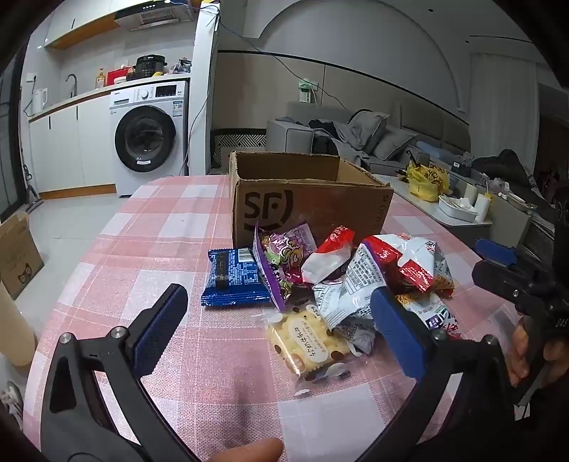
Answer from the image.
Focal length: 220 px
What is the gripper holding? The gripper isn't holding anything.
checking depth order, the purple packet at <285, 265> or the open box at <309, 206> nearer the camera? The purple packet.
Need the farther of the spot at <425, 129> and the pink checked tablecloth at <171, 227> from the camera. The spot at <425, 129>.
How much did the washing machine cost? Can't tell from the photo.
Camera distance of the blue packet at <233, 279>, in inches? 11.1 inches.
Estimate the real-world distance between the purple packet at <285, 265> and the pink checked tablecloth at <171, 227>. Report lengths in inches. 11.2 inches.
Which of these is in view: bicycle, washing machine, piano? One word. Washing machine
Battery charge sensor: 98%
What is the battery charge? 98%
